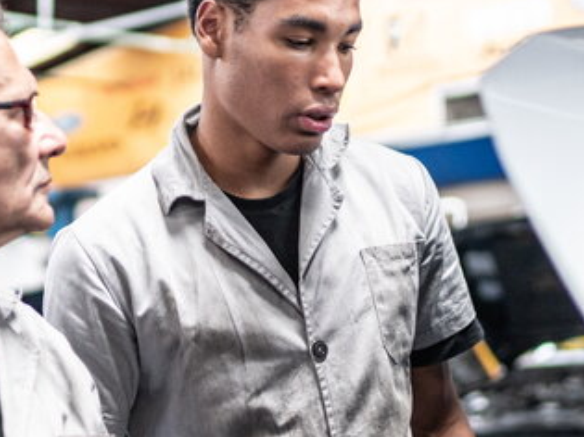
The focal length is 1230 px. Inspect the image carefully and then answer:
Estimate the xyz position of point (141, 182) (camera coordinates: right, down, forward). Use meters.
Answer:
(-0.22, -0.05, 1.80)

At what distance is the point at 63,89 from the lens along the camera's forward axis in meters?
15.2

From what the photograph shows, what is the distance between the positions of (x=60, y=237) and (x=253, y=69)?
36 centimetres

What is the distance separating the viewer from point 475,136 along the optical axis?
8.35 metres

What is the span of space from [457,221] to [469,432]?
9.81ft

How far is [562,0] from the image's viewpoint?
1133cm

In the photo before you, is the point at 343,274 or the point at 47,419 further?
the point at 343,274

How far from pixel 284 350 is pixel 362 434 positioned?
15cm

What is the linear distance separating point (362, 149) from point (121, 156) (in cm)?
1313

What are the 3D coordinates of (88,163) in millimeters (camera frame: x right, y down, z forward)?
(-2539, -682, 15185)

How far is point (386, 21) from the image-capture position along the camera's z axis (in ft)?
41.2

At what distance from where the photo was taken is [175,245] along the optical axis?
172 cm

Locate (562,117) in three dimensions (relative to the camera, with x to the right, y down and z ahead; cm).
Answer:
(18, -7, 84)

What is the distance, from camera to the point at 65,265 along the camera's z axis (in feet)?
5.55

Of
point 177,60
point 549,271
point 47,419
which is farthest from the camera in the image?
point 177,60

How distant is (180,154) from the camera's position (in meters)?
1.80

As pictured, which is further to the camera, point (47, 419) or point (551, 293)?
point (551, 293)

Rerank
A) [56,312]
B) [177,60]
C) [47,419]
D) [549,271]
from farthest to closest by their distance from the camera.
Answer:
[177,60], [549,271], [56,312], [47,419]

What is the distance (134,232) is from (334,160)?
339 millimetres

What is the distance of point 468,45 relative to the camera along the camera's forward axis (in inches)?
475

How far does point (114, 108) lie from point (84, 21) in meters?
1.15

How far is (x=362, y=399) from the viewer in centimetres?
170

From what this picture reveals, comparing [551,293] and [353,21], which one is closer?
[353,21]
